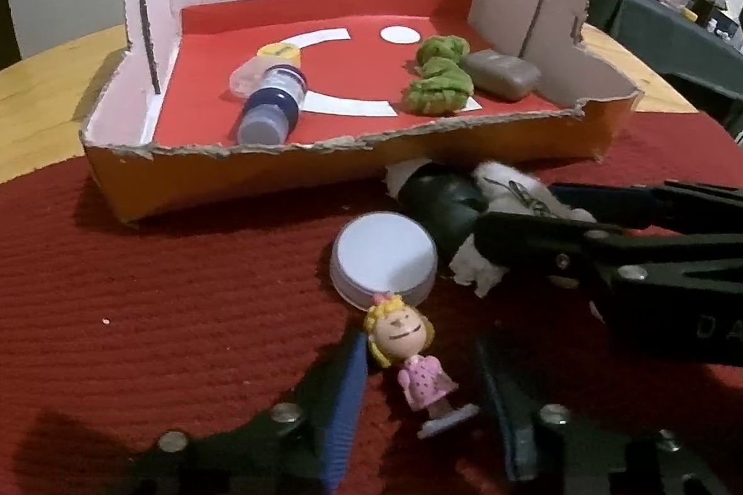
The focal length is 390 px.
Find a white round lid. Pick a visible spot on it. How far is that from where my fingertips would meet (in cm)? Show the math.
Where the fingertips would meet: at (419, 342), depth ~ 13.1 cm
White round lid: at (381, 251), depth ~ 14.0 cm
Forward = object depth - fingertip depth = 14.0 - 13.1 = 0.9 cm
Right of the fingertips ~ -1.4 cm
Down from the fingertips ~ -3.1 cm
Distance = sqrt(forward**2 + right**2 + down**2) = sqrt(0.9**2 + (-1.4)**2 + (-3.1)**2) = 3.5 cm
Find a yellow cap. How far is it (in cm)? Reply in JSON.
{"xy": [286, 52], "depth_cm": 21.8}
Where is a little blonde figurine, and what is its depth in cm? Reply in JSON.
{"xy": [399, 330], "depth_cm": 11.7}
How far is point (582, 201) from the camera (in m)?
0.17
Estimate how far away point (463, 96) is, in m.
0.21
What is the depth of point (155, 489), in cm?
5.0
